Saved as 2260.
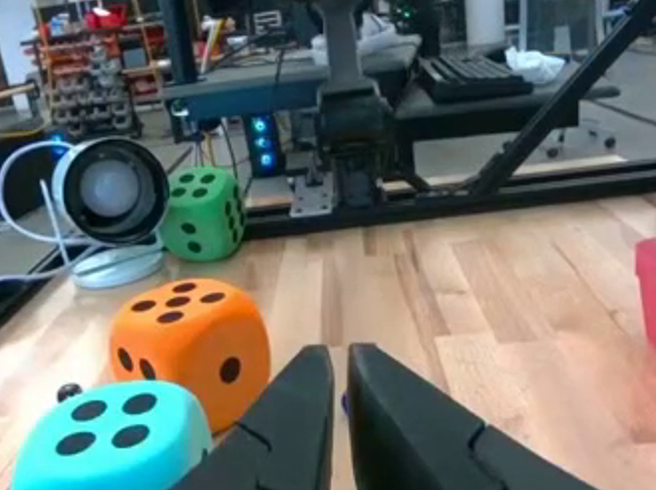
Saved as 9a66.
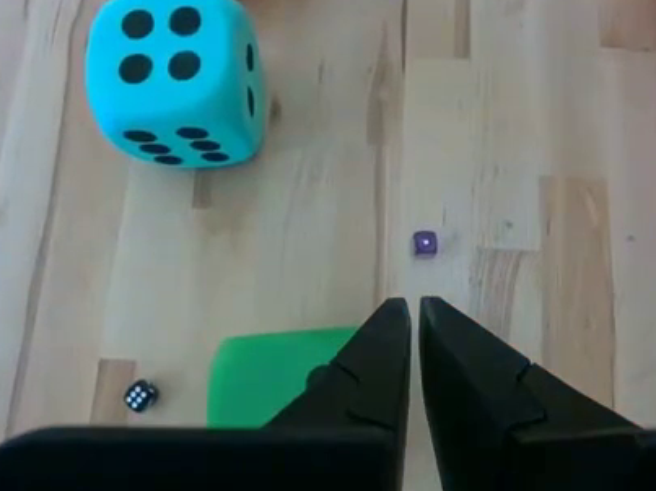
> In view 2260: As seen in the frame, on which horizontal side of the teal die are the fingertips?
right
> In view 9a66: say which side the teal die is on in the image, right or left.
left
